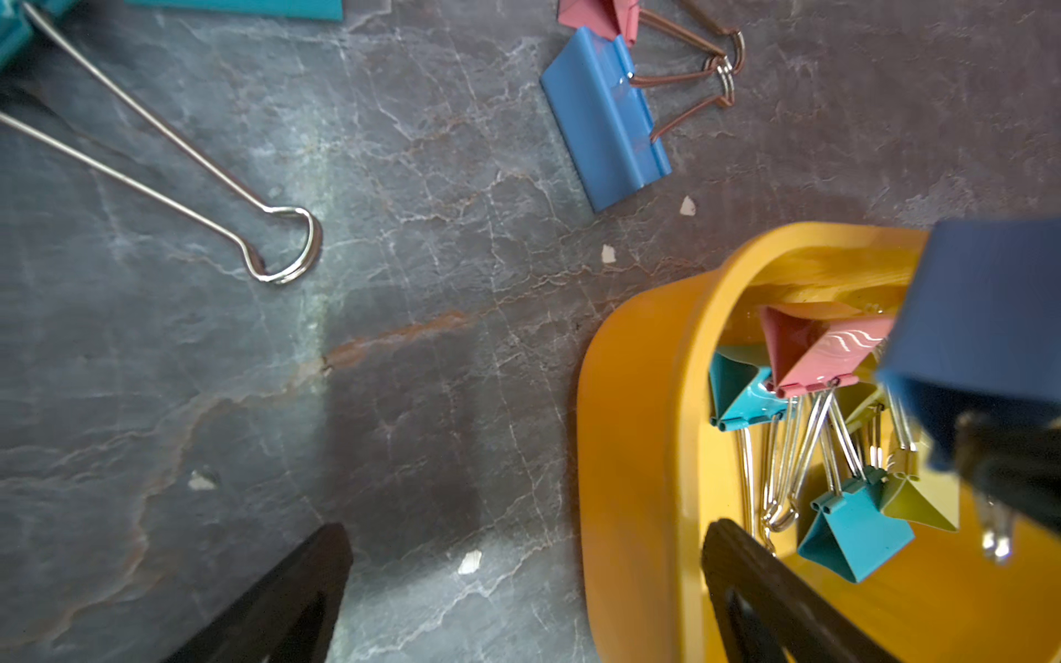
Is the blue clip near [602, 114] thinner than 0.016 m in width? nope
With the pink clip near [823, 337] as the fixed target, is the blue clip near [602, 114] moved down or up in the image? down
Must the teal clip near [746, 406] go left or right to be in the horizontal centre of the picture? left
